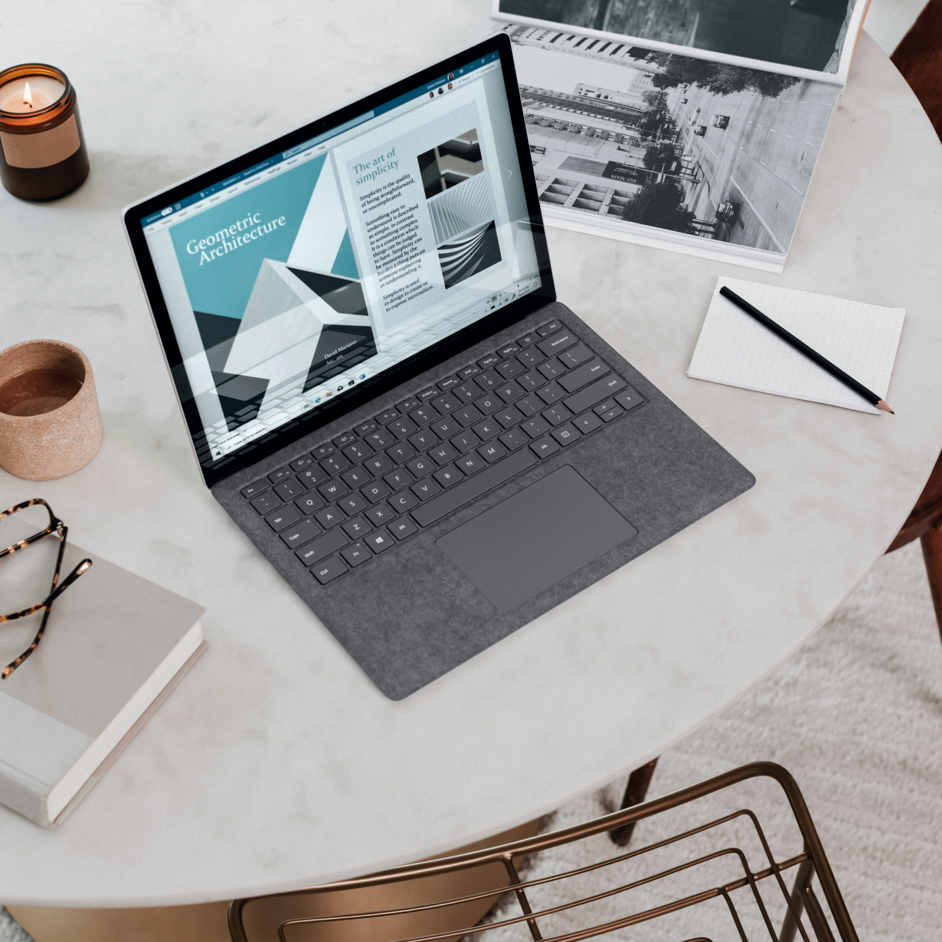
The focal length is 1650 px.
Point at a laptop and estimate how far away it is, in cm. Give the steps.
Pixel: (412, 374)
Endpoints: (280, 138), (577, 628)
Span in the image = √((577 − 280)² + (628 − 138)²) = 573 px
True span ≈ 41.5 cm
Depth = focal length × true span / span in the image = 1650 × 41.5 / 573 = 119.5 cm
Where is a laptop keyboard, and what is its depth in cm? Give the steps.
Pixel: (439, 450)
Endpoints: (278, 532), (606, 363)
Span in the image = √((606 − 278)² + (532 − 363)²) = 369 px
True span ≈ 27.3 cm
Depth = focal length × true span / span in the image = 1650 × 27.3 / 369 = 122.1 cm
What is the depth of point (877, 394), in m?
1.27
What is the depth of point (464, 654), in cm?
112.4
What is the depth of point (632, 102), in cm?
145.6
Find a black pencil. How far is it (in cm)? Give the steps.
Pixel: (806, 350)
Endpoints: (720, 288), (895, 412)
Span in the image = √((895 − 720)² + (412 − 288)²) = 214 px
True span ≈ 16.8 cm
Depth = focal length × true span / span in the image = 1650 × 16.8 / 214 = 129.5 cm
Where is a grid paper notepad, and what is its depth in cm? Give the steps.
Pixel: (807, 323)
Endpoints: (700, 336), (894, 351)
Span in the image = √((894 − 700)² + (351 − 336)²) = 195 px
True span ≈ 15.4 cm
Depth = focal length × true span / span in the image = 1650 × 15.4 / 195 = 130.3 cm
